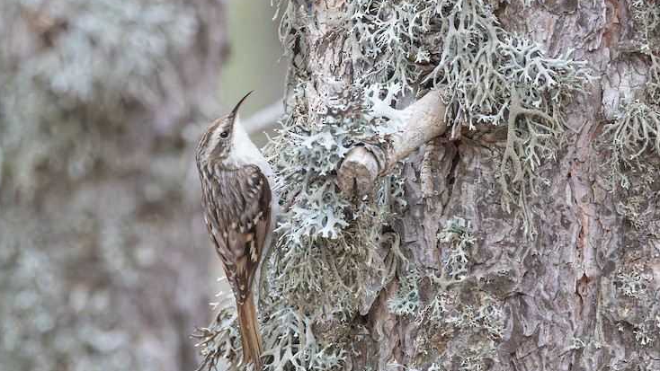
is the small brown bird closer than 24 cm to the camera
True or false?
false

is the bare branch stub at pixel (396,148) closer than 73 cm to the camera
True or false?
true

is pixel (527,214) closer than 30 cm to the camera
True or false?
false

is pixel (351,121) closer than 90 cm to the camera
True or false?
true

